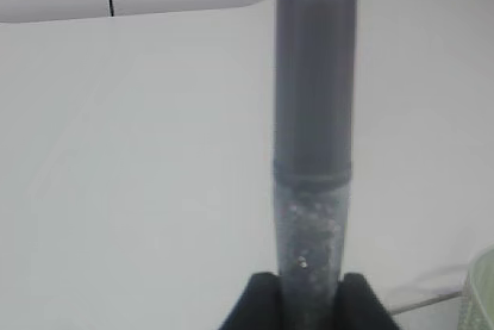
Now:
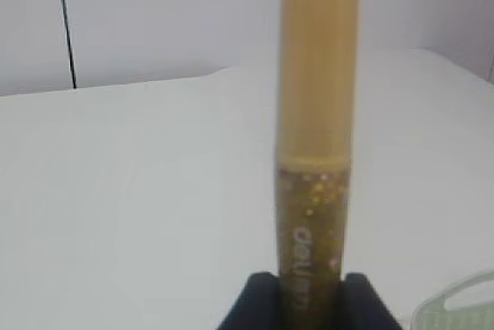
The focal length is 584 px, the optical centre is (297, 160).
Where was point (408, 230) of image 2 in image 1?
[457, 175]
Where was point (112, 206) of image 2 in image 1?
[151, 140]
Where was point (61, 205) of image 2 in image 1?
[99, 137]
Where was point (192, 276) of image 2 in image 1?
[232, 214]
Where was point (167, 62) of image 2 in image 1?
out of view
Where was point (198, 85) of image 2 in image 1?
[237, 17]
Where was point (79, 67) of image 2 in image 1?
out of view
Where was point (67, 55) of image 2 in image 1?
out of view
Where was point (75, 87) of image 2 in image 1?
[112, 15]
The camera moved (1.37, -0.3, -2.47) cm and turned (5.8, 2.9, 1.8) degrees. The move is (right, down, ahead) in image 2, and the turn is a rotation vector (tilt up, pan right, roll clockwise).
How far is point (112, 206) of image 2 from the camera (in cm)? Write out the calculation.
In image 1: (151, 140)
Lens distortion: small
Without the rotation = (151, 140) rotated by (-5.8, -2.9, -1.8) degrees = (119, 204)
Disparity in x = 119 - 112 = 7 px, too small to triangulate
Depth ~ 59.4 cm
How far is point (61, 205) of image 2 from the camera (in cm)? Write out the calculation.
In image 1: (99, 137)
Lens distortion: small
Without the rotation = (99, 137) rotated by (-5.8, -2.9, -1.8) degrees = (65, 203)
Disparity in x = 65 - 61 = 4 px, too small to triangulate
Depth ~ 59.0 cm
